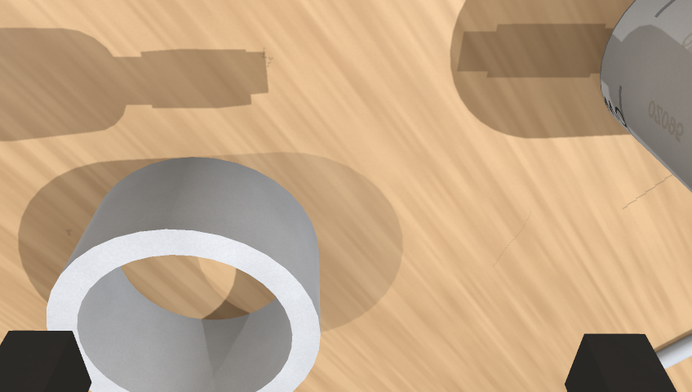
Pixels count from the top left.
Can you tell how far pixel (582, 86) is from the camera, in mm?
217 millimeters
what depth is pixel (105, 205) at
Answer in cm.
21.3 centimeters
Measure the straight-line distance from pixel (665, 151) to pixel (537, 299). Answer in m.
0.116 meters
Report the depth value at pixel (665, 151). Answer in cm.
17.6 centimeters
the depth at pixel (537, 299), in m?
0.274 meters
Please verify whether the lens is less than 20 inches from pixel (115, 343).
yes
